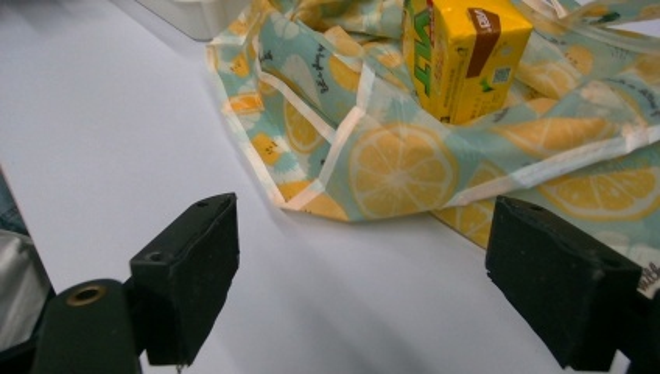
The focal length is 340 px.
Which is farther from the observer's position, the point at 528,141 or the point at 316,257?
the point at 316,257

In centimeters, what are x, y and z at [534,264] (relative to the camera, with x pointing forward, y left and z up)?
(7.8, -4.8, -1.8)

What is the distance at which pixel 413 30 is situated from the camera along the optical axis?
0.234 m

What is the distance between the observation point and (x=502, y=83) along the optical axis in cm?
18.8

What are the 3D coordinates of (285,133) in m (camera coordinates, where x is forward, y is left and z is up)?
(0.217, 0.028, 0.034)

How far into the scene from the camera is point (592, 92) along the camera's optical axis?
0.143 m

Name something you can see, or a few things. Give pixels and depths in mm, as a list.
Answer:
- bag (372,164): 160 mm
- carton (466,63): 176 mm

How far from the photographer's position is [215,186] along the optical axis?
200 millimetres

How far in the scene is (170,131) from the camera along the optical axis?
23.2cm

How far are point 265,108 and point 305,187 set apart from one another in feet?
0.254

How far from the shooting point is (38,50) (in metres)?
0.321

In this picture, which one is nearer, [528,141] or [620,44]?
[528,141]

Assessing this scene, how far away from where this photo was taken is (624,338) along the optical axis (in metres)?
0.063

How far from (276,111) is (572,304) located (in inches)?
7.53

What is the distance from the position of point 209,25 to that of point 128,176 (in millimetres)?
160

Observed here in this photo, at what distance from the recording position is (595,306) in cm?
6.4

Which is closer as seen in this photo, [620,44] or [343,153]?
[343,153]

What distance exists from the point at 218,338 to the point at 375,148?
0.360 feet
